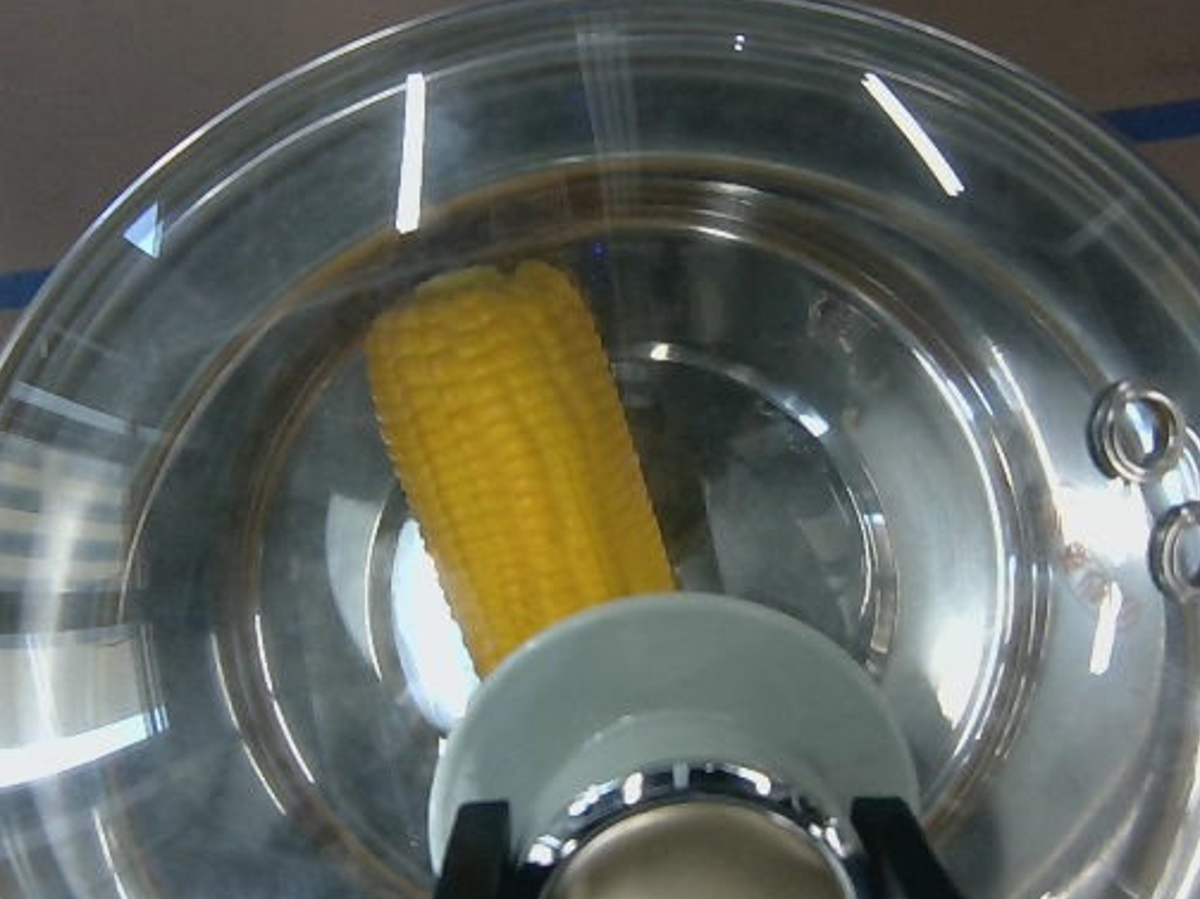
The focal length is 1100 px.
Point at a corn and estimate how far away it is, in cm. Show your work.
Location: (499, 406)
Edges: (409, 496), (621, 411)
Size in pixels = sqrt((621 - 409)**2 + (496 - 411)**2) = 228 px
Actual size ~ 4.9 cm
Depth = focal length * actual size / size in pixels = 1100 * 4.9 / 228 = 23.6 cm
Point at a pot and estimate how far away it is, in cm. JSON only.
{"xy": [969, 411], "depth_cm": 24.6}
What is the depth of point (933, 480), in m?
0.264
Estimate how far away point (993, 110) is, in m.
0.185
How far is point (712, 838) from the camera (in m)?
0.136
